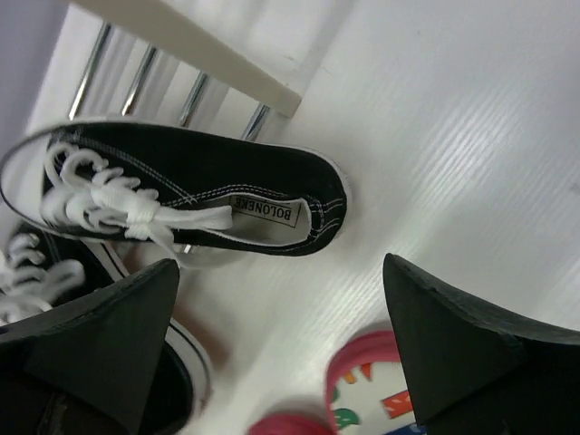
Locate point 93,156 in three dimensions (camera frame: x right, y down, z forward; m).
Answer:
(-0.115, -0.037, 0.207)

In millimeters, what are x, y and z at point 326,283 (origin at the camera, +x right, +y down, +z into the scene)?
(24, 43, 246)

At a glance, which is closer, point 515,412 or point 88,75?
point 515,412

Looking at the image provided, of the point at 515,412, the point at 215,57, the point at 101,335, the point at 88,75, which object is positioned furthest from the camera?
the point at 88,75

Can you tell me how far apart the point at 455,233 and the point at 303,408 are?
162 millimetres

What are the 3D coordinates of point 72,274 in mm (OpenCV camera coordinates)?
(-153, 38, 248)

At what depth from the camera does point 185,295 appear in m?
0.299

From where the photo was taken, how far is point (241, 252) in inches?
10.80

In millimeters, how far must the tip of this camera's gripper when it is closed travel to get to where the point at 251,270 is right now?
126

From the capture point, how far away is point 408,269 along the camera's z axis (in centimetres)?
12.3

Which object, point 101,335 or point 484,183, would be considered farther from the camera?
point 484,183

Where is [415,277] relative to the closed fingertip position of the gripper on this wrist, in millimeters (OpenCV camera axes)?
(45, -1, -34)

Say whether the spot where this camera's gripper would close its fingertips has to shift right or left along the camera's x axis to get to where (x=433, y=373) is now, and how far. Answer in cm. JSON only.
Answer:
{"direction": "right", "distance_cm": 4.4}

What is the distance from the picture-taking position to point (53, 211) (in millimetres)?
222

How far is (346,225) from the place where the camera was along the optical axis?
238 millimetres

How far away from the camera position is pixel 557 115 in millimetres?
188

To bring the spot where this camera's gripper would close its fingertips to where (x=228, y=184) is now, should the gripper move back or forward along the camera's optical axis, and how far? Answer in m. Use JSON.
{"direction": "forward", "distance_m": 0.051}

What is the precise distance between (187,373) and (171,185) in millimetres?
124

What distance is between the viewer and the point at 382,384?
0.199 meters

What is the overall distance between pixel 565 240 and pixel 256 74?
0.189m

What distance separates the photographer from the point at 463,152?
8.16 inches

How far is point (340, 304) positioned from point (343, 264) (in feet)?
0.090

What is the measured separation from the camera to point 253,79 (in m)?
0.200

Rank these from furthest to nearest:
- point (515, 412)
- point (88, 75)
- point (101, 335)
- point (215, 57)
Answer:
point (88, 75), point (215, 57), point (101, 335), point (515, 412)

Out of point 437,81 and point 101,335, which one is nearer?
point 101,335

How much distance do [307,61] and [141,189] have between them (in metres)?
0.140

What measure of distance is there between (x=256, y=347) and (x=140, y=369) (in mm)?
167
